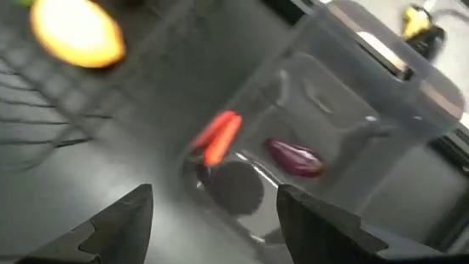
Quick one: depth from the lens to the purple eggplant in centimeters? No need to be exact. 27 centimeters
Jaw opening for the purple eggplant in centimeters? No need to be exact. 3 centimeters
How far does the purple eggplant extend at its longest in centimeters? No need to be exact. 5 centimeters
